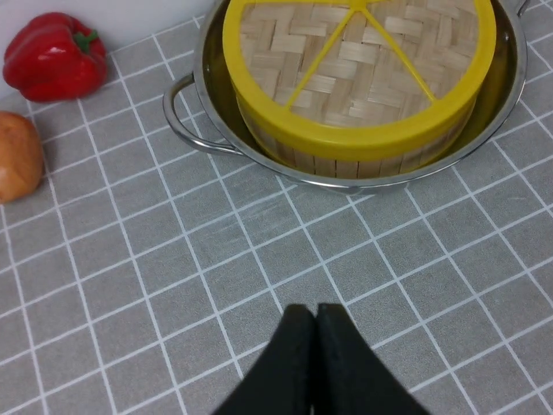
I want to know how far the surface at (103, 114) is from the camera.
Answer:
52.0 centimeters
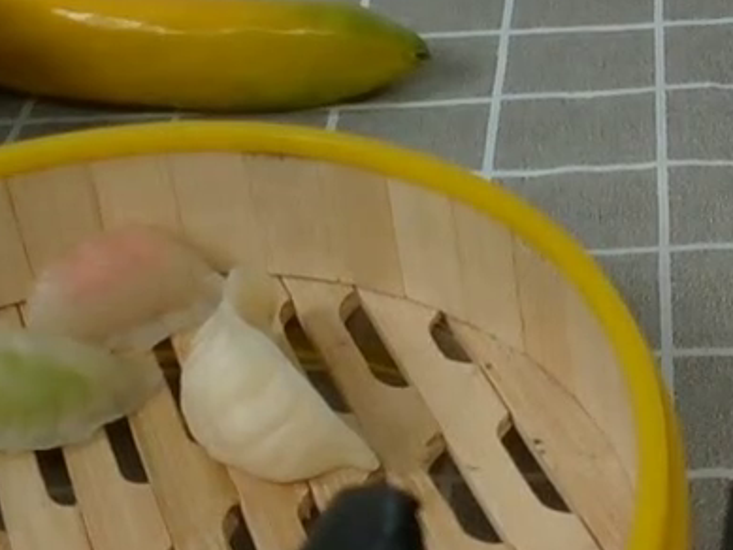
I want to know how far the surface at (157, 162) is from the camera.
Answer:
37.7 centimeters
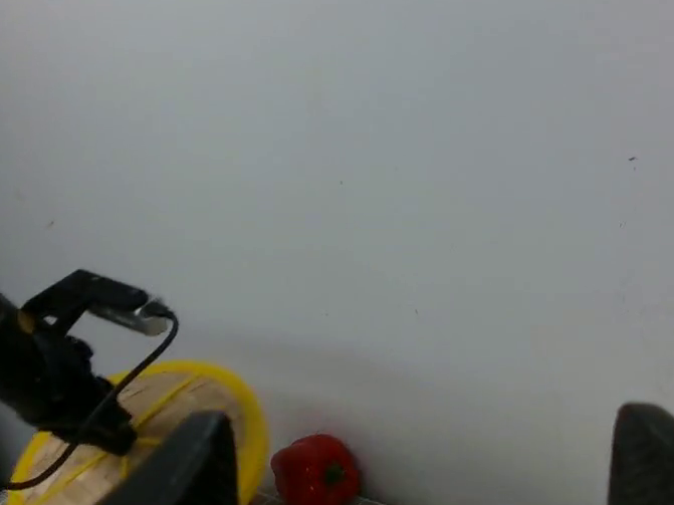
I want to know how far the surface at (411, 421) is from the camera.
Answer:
90.5 centimeters
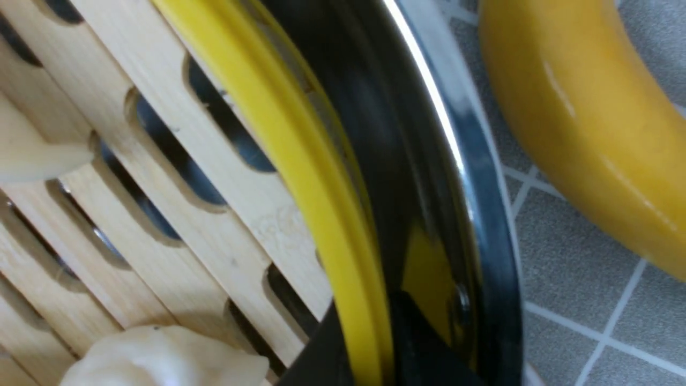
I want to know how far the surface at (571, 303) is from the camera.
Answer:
15.2 centimeters
